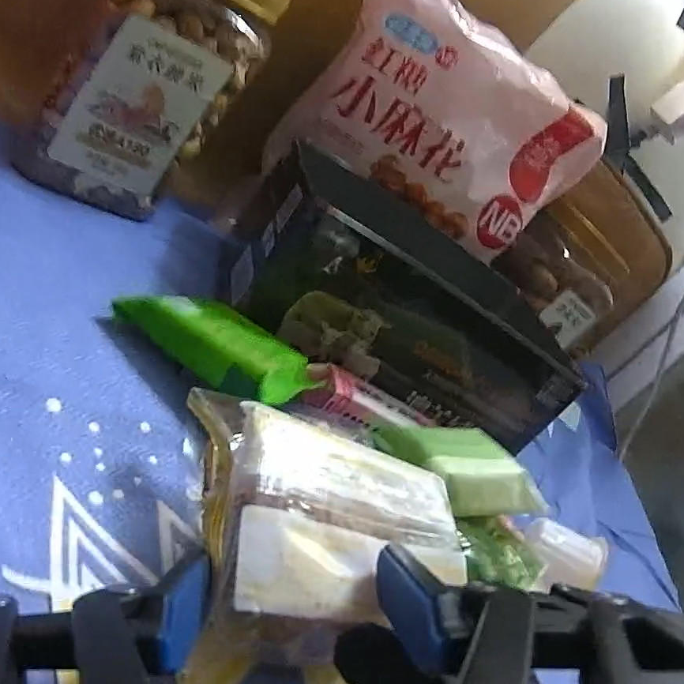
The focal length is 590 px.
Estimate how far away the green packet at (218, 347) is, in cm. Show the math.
Real span ≈ 7.7 cm
Edge pixels: (138, 295), (296, 398)
Apparent span = sqrt((296 - 138)^2 + (398 - 295)^2) = 189 px
Depth = focal length * real span / apparent span = 590 * 7.7 / 189 = 24.0 cm
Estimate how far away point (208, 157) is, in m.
0.372
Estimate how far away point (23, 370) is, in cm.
17.7
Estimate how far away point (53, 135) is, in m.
0.251
